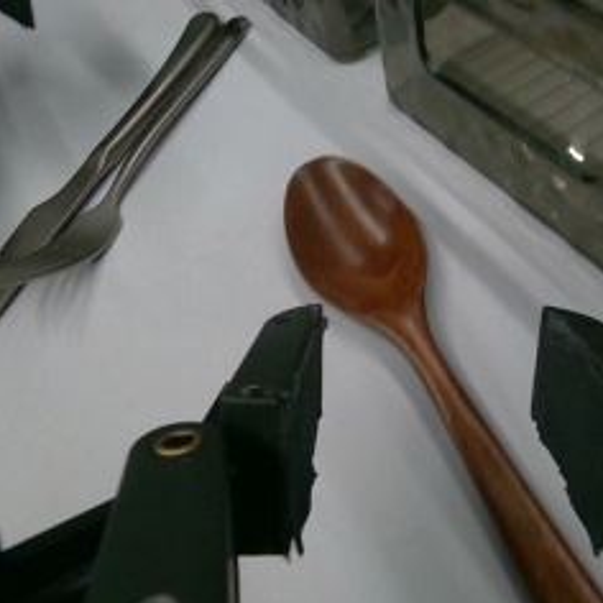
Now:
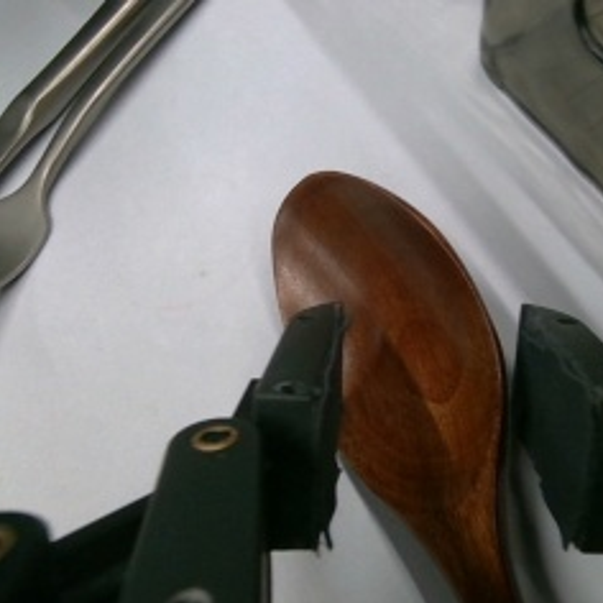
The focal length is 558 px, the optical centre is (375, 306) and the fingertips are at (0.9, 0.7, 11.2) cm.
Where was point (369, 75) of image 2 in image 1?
[320, 114]
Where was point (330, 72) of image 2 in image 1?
[295, 116]
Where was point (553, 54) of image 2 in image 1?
[422, 85]
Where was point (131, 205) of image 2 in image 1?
[173, 204]
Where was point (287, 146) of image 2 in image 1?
[271, 163]
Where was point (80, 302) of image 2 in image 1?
[146, 260]
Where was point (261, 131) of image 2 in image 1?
[253, 155]
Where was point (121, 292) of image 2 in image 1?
[171, 252]
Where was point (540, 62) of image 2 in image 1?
[420, 93]
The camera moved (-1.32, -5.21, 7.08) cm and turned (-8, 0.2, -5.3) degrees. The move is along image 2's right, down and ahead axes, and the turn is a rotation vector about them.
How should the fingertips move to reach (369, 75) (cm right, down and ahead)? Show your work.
In image 1: (320, 114)
Lens distortion: small
With the camera's turn undone = (320, 114) rotated by (8, -0.2, 5.3) degrees = (337, 17)
Shift in y = 17 - 75 = -58 px
Pixels from centre = 17 - 306 = -289 px
Depth = (focal length × move down - pixels from centre × move ahead) / shift = (558 × (-5.21) - (-289) × 7.08) / (-58) = (-2907.18 - (-2046.12)) / (-58) = -861.06 / (-58) = 14.8 cm
Right of the camera = (x - centre x) × depth / focal length = (369 - 375) × 14.8 / 558 = -0.2 cm
Down from the camera = (y - centre y) × depth / focal length = (75 - 306) × 14.8 / 558 = -6.1 cm
From the fingertips = (right, down, depth) - fingertips = (-0.2, -6.1, 14.8) - (0.9, 0.7, 11.2) = (-1.1, -6.8, 3.6) cm
Would closing now pinch that exact spot? no
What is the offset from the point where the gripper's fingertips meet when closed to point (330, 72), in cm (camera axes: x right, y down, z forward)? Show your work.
In image 1: (295, 116)
Lens distortion: small
With the camera's turn undone = (295, 116) rotated by (8, -0.2, 5.3) degrees = (311, 17)
Shift in y = 17 - 72 = -55 px
Pixels from centre = 17 - 306 = -289 px
Depth = (focal length × move down - pixels from centre × move ahead) / shift = (558 × (-5.21) - (-289) × 7.08) / (-55) = (-2907.18 - (-2046.12)) / (-55) = -861.06 / (-55) = 15.7 cm
Right of the camera = (x - centre x) × depth / focal length = (330 - 375) × 15.7 / 558 = -1.3 cm
Down from the camera = (y - centre y) × depth / focal length = (72 - 306) × 15.7 / 558 = -6.6 cm
From the fingertips = (right, down, depth) - fingertips = (-1.3, -6.6, 15.7) - (0.9, 0.7, 11.2) = (-2.2, -7.3, 4.5) cm
Would closing now pinch that exact spot? no
